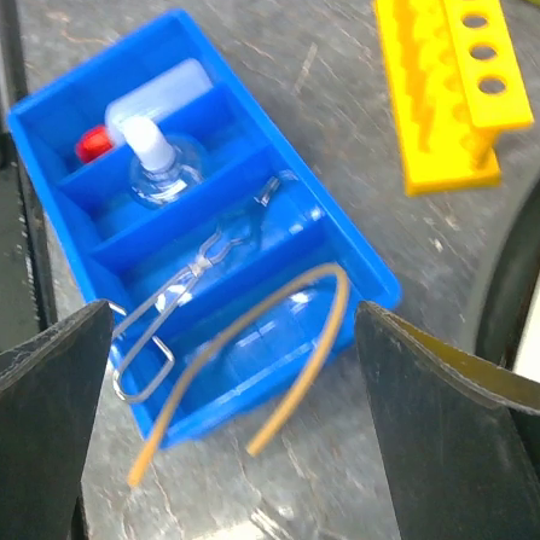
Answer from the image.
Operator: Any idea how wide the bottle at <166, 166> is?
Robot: 62 mm
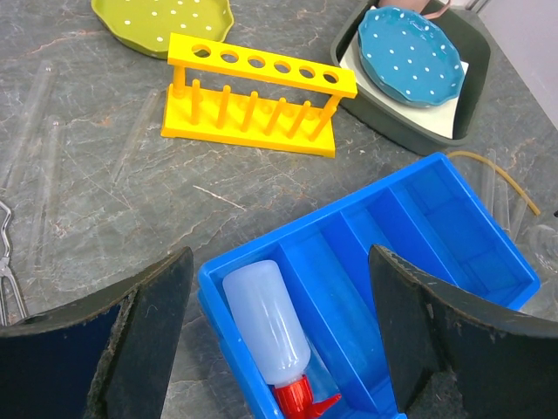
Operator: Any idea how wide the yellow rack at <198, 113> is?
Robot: 116 mm
